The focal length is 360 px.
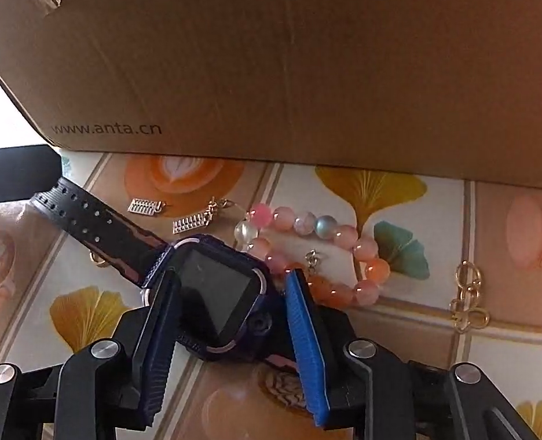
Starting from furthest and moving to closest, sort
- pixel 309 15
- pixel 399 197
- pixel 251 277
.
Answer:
pixel 399 197, pixel 251 277, pixel 309 15

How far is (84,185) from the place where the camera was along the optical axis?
0.571ft

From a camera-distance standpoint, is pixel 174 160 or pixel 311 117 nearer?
pixel 311 117

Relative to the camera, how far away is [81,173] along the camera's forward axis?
17.9 centimetres

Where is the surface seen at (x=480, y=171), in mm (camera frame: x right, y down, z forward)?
(94, -20, 139)

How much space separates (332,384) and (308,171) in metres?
0.107

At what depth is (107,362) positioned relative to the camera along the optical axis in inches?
2.71

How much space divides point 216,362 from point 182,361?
0.013 m

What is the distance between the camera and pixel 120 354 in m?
0.073

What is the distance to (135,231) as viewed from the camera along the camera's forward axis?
144 millimetres

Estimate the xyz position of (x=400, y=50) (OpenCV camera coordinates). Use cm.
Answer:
(4.2, -5.2, 9.8)

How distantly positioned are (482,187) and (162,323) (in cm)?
14.4

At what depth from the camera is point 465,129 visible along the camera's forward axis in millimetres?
121

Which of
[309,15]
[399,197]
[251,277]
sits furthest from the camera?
[399,197]

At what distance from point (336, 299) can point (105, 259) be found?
0.095 metres

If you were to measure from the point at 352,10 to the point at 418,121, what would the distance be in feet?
0.172

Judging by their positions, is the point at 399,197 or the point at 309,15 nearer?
the point at 309,15

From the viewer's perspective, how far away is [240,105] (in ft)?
0.451

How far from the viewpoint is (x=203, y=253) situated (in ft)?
0.411

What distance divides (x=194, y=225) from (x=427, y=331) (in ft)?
0.343

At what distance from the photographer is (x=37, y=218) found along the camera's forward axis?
16.3 cm

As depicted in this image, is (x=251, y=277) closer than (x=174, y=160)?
Yes

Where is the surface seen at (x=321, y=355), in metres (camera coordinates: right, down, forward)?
(0.012, 0.032, 0.079)
